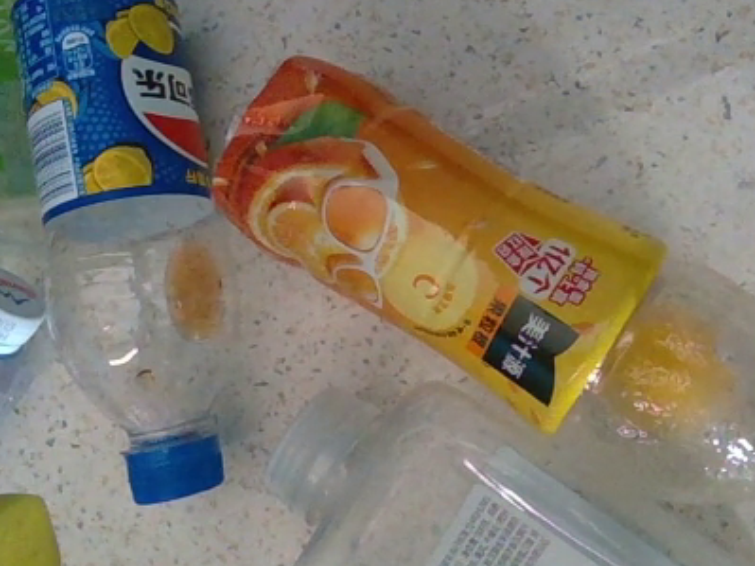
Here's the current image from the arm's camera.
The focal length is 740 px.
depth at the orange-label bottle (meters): 0.191
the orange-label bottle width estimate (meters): 0.052
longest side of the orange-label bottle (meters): 0.121
